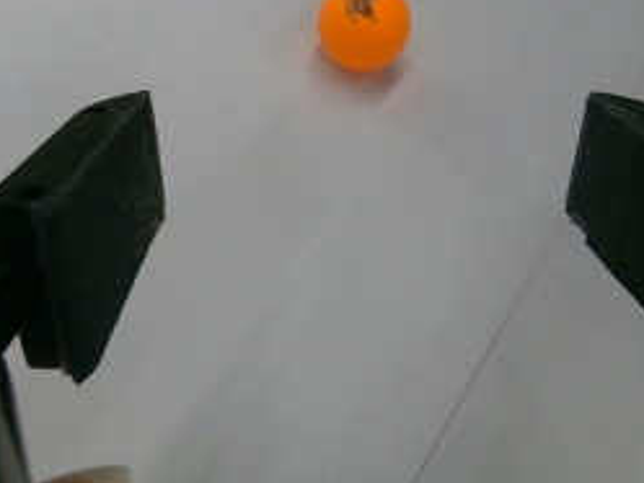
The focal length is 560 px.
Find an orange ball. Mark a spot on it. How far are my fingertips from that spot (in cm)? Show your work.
Where the fingertips would meet: at (355, 151), depth ≈ 10.8 cm
Orange ball: at (363, 11), depth ≈ 22.7 cm
Forward = object depth - fingertip depth = 22.7 - 10.8 = 11.9 cm
Right of the fingertips ≈ 0.9 cm
Down from the fingertips ≈ -6.2 cm
Distance = √(forward² + right² + down²) = √(11.9² + 0.9² + (-6.2)²) = 13.4 cm
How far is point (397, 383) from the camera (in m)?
0.189
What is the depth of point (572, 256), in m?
0.229
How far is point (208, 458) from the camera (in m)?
0.167
